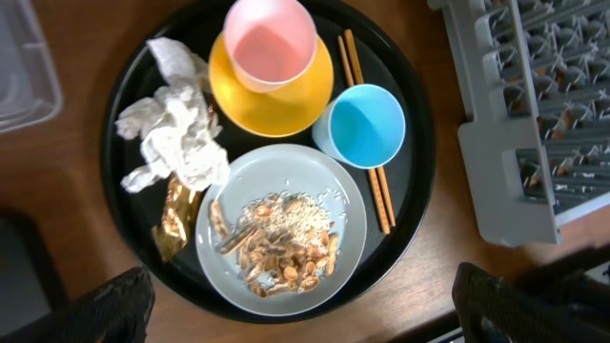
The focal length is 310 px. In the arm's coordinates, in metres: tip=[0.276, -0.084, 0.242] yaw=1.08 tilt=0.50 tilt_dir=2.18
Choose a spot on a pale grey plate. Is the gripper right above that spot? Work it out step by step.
Pale grey plate: at (278, 168)
Spot straight below the gripper: (249, 197)
Offset right in the image ≈ 0.032 m
Offset up in the image ≈ 0.033 m
Image right, in the arm's axes = (cos(yaw), sin(yaw)) = (cos(1.08), sin(1.08)) = (0.471, 0.882)
Image up, in the arm's axes = (-sin(yaw), cos(yaw)) = (-0.882, 0.471)
Move = offset right × image right + offset up × image up = 0.032 × (0.471, 0.882) + 0.033 × (-0.882, 0.471) = (-0.014, 0.044) m
Target = tip + move = (0.276, -0.084) + (-0.014, 0.044) = (0.262, -0.040) m
Distance to move = √((-0.014)² + 0.044²) = 0.046 m
Lined up (within 0.02 m)? 0.046 ≥ 0.02, so no
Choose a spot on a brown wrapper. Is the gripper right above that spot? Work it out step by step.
Brown wrapper: at (172, 232)
Spot straight below the gripper: (249, 197)
Offset right in the image ≈ -0.075 m
Offset up in the image ≈ -0.031 m
Image right, in the arm's axes = (cos(yaw), sin(yaw)) = (cos(1.08), sin(1.08)) = (0.471, 0.882)
Image up, in the arm's axes = (-sin(yaw), cos(yaw)) = (-0.882, 0.471)
Move = offset right × image right + offset up × image up = -0.075 × (0.471, 0.882) + (-0.031) × (-0.882, 0.471) = (-0.008, -0.081) m
Target = tip + move = (0.276, -0.084) + (-0.008, -0.081) = (0.268, -0.165) m
Distance to move = √((-0.008)² + (-0.081)²) = 0.081 m
Lined up (within 0.02 m)? 0.081 ≥ 0.02, so no
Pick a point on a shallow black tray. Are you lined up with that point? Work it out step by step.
Shallow black tray: at (193, 27)
Spot straight below the gripper: (249, 197)
Offset right in the image ≈ -0.059 m
Offset up in the image ≈ 0.180 m
Image right, in the arm's axes = (cos(yaw), sin(yaw)) = (cos(1.08), sin(1.08)) = (0.471, 0.882)
Image up, in the arm's axes = (-sin(yaw), cos(yaw)) = (-0.882, 0.471)
Move = offset right × image right + offset up × image up = -0.059 × (0.471, 0.882) + 0.180 × (-0.882, 0.471) = (-0.187, 0.033) m
Target = tip + move = (0.276, -0.084) + (-0.187, 0.033) = (0.089, -0.051) m
Distance to move = √((-0.187)² + 0.033²) = 0.190 m
Lined up (within 0.02 m)? 0.190 ≥ 0.02, so no
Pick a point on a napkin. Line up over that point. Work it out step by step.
Napkin: at (168, 118)
Spot straight below the gripper: (249, 197)
Offset right in the image ≈ -0.076 m
Offset up in the image ≈ 0.078 m
Image right, in the arm's axes = (cos(yaw), sin(yaw)) = (cos(1.08), sin(1.08)) = (0.471, 0.882)
Image up, in the arm's axes = (-sin(yaw), cos(yaw)) = (-0.882, 0.471)
Move = offset right × image right + offset up × image up = -0.076 × (0.471, 0.882) + 0.078 × (-0.882, 0.471) = (-0.105, -0.030) m
Target = tip + move = (0.276, -0.084) + (-0.105, -0.030) = (0.171, -0.114) m
Distance to move = √((-0.105)² + (-0.030)²) = 0.109 m
Lined up before moving (within 0.02 m)? 0.109 ≥ 0.02, so no
